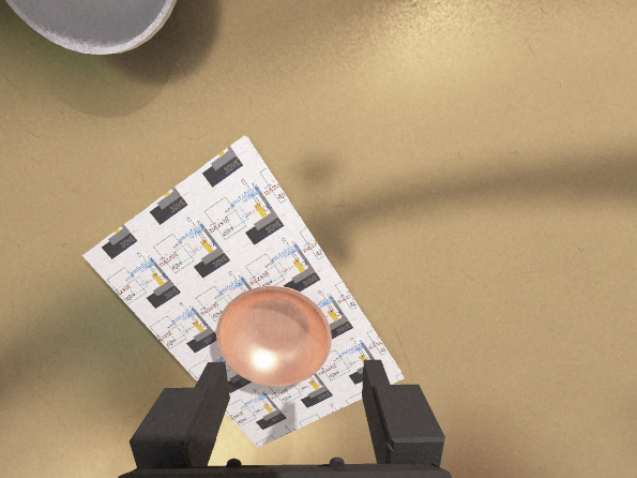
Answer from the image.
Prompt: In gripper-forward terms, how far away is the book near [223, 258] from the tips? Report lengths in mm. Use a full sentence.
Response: For the fingertips to be even with the book near [223, 258], the arm must advance 91 mm.

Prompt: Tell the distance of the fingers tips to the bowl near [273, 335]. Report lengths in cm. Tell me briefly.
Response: The bowl near [273, 335] sits 9.5 cm from the gripper's fingertips.

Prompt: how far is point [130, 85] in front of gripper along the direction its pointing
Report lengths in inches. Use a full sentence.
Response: The forward offset of point [130, 85] from the gripper's fingertips along the gripper's pointing direction is 4.1 in.

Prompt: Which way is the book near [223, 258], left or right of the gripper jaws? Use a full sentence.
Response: To grasp the book near [223, 258], the jaws have to slide left.

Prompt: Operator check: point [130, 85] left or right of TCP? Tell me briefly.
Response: Relative to the gripper, point [130, 85] is on the left.

